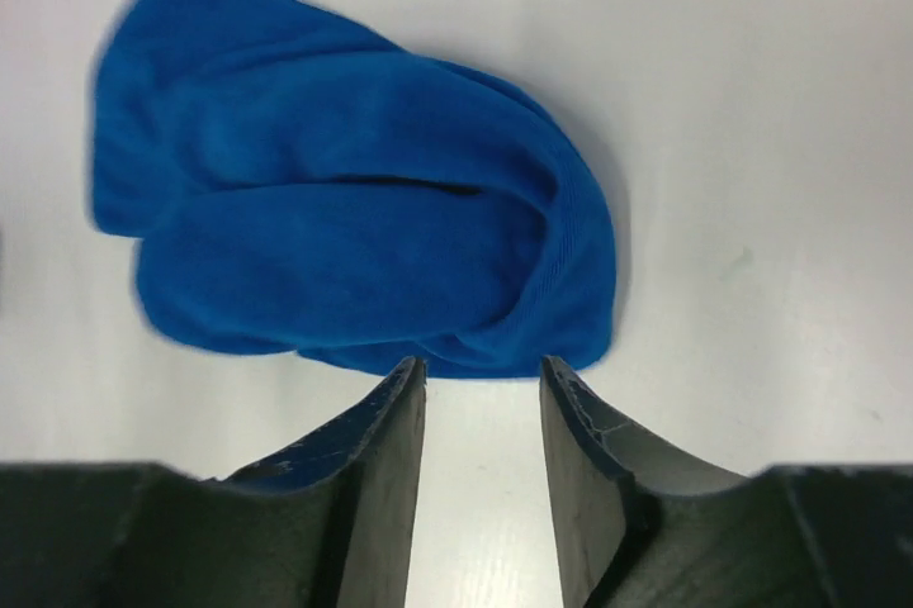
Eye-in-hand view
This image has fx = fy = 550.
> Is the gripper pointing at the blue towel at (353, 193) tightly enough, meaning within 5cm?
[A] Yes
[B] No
B
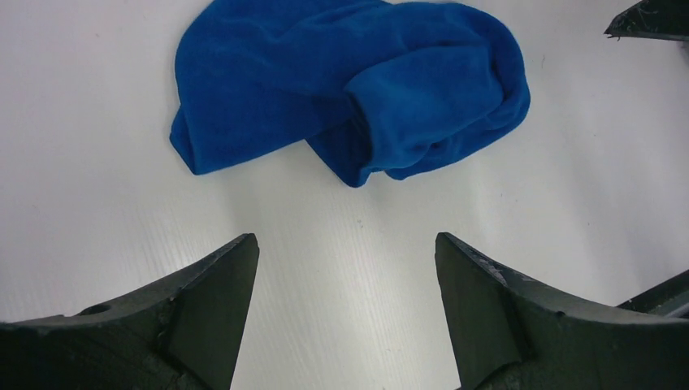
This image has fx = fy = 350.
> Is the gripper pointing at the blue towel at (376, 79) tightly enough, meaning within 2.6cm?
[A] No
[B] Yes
A
